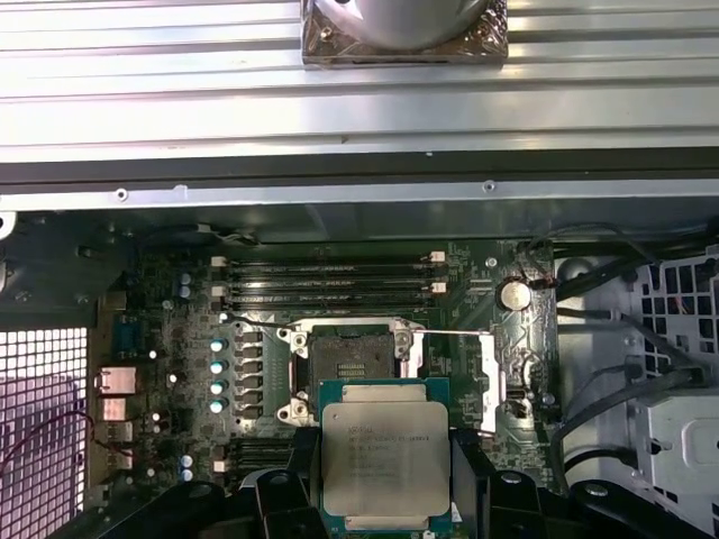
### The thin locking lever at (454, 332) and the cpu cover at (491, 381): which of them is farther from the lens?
the thin locking lever

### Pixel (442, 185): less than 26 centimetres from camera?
yes

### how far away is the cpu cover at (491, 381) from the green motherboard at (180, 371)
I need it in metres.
0.208 metres

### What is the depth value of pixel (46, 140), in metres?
0.345 metres

